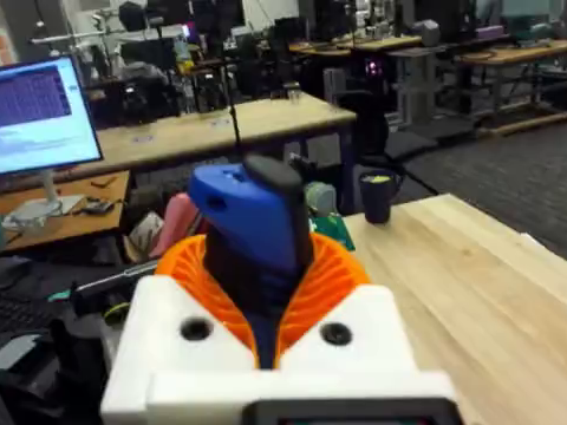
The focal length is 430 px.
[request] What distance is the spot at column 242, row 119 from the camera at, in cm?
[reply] Roughly 260.0 centimeters from the viewpoint.
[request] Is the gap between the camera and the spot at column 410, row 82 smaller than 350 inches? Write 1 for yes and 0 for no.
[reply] 1
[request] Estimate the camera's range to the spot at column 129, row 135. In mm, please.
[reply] The camera is 2619 millimeters from the spot at column 129, row 135.
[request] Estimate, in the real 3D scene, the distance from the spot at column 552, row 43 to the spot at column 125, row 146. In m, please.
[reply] My estimate is 3.647 meters.
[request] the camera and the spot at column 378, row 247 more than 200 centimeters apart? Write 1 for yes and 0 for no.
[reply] 0
